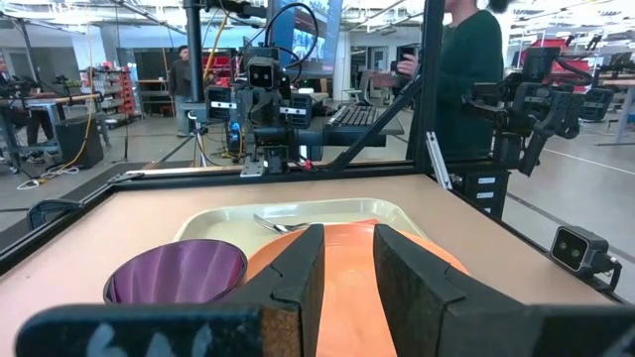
(1) What distance is there between point x=63, y=174 and point x=329, y=175? Use m.
Solution: ~3.89 m
(2) For point x=284, y=246 and point x=329, y=175, whose distance to the camera is larger?
Solution: point x=329, y=175
(3) What's the distance between point x=284, y=246 and point x=593, y=170? Use m.
Solution: ~4.01 m
(4) Distance of point x=20, y=172 relative to point x=556, y=24? Use m.
Solution: ~6.41 m
(5) Say the depth of point x=593, y=170. Use m.
Solution: ~3.25 m
